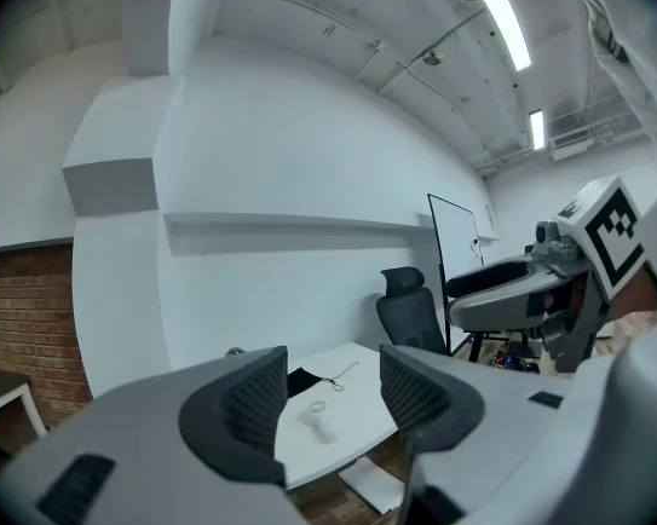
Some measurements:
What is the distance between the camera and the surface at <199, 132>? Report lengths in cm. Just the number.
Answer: 65.5
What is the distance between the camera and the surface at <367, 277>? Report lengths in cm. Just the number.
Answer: 123.6
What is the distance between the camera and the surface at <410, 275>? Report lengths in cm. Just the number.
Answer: 110.4
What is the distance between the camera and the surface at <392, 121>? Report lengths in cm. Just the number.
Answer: 152.9
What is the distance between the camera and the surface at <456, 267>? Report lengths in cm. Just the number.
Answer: 136.4
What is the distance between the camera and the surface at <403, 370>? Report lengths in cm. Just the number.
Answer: 7.1
